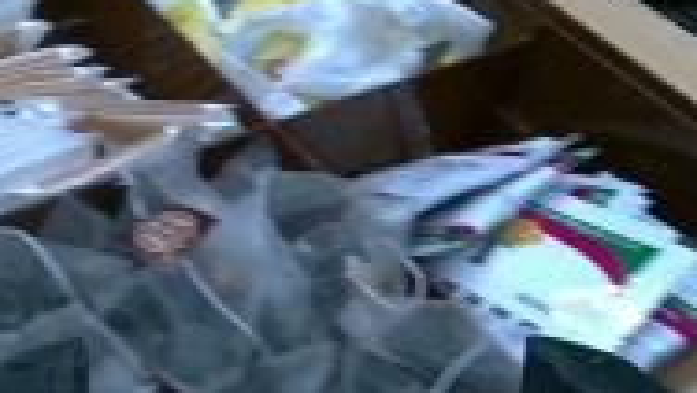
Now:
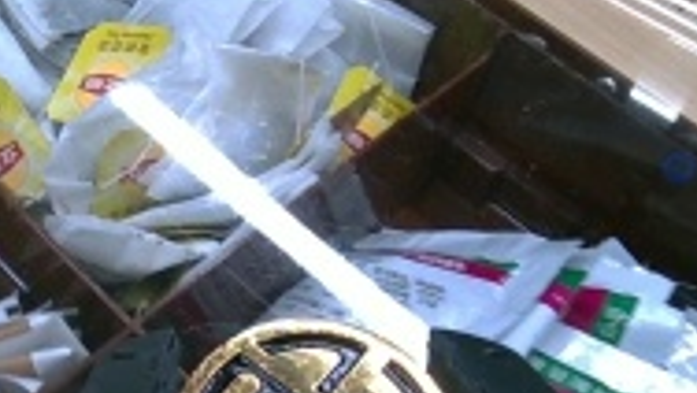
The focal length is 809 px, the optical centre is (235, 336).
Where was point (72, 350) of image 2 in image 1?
[233, 124]
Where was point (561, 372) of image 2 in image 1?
[558, 215]
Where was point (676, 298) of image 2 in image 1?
[646, 194]
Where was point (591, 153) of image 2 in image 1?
[596, 111]
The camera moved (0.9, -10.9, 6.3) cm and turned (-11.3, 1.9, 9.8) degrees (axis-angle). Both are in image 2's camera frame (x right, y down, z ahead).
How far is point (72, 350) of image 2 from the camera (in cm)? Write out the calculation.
Match in image 1: (233, 124)
Lens distortion: small
Without the rotation = (233, 124) rotated by (11.3, -1.9, -9.8) degrees = (152, -52)
Shift in y = -52 - 350 = -402 px
Pixels from centre = -52 - 336 = -388 px
Depth = (focal length · move down - pixels from centre · move ahead) / shift = (809 · (-10.9) - (-388) · 6.3) / (-402) = (-8818.1 - (-2444.4)) / (-402) = -6373.7 / (-402) = 15.9 cm
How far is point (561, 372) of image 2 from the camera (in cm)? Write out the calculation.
Match in image 1: (558, 215)
Lens distortion: small
Without the rotation = (558, 215) rotated by (11.3, -1.9, -9.8) degrees = (505, -7)
Shift in y = -7 - 372 = -379 px
Pixels from centre = -7 - 336 = -343 px
Depth = (focal length · move down - pixels from centre · move ahead) / shift = (809 · (-10.9) - (-343) · 6.3) / (-379) = (-8818.1 - (-2160.9)) / (-379) = -6657.2 / (-379) = 17.6 cm
